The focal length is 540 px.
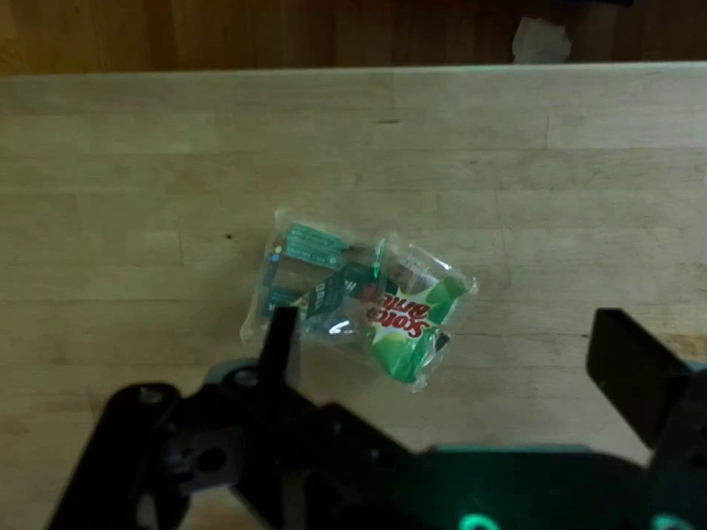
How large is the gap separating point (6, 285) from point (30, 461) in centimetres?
13.6

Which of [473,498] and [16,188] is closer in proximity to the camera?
[473,498]

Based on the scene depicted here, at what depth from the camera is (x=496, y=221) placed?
1.031 ft

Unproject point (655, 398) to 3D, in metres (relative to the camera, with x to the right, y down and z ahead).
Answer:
(0.071, 0.032, 0.129)

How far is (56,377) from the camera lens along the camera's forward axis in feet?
1.179

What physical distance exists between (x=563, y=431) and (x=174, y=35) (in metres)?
1.058

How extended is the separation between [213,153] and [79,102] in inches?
3.10

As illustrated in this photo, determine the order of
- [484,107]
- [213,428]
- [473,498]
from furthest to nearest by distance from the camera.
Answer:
1. [484,107]
2. [213,428]
3. [473,498]

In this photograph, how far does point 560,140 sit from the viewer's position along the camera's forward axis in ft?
0.979

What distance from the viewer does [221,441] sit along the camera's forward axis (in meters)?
0.113

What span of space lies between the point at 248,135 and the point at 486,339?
0.189 m

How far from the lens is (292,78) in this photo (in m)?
0.291

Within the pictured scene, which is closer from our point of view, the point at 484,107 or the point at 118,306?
the point at 484,107

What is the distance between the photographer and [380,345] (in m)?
0.311

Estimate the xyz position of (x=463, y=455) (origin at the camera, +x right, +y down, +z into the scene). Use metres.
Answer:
(0.019, 0.034, 0.096)

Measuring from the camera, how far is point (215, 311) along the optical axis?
0.339 m

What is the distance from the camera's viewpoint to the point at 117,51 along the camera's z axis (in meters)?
1.102

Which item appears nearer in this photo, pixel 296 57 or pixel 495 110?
pixel 495 110

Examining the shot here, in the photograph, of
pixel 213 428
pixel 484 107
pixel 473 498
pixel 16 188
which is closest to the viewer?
pixel 473 498

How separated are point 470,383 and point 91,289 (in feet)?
0.814

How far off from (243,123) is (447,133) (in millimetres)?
113

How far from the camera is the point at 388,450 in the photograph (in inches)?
3.42

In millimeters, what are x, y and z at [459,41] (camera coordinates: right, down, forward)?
(212, -446, 1085)
